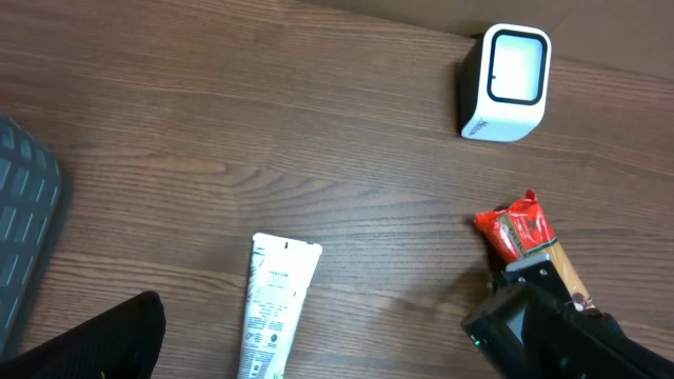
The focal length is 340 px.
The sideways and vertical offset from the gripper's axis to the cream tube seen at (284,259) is 2.3 inches to the left and 6.2 inches down.
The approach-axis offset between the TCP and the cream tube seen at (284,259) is 9.0 inches.
